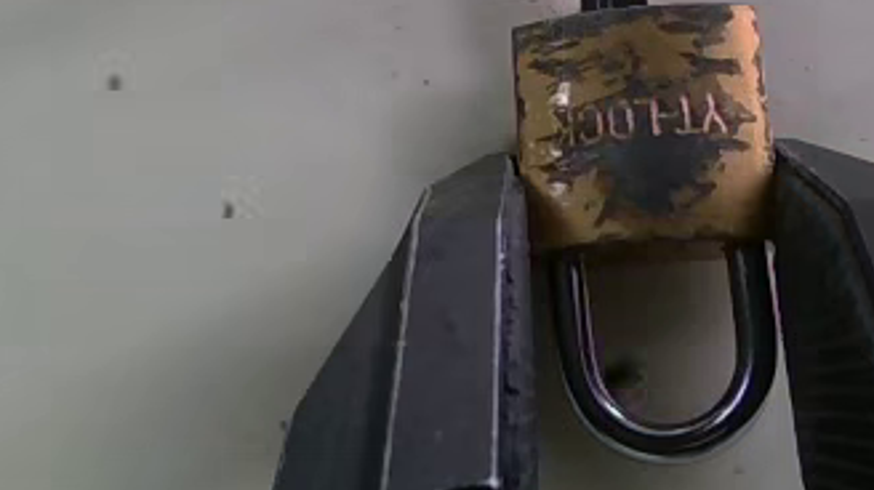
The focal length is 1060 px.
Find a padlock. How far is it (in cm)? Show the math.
Position in the image: (643, 107)
Edge pixels: (524, 173), (771, 164)
Size in the image = √((771 - 524)² + (173 - 164)²) = 247 px
Real size ≈ 2.2 cm
Distance from the camera = focal length · real size / size in the image = 1060 · 2.2 / 247 = 9.4 cm
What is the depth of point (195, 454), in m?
0.103
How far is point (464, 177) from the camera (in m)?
0.093
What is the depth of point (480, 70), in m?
0.115
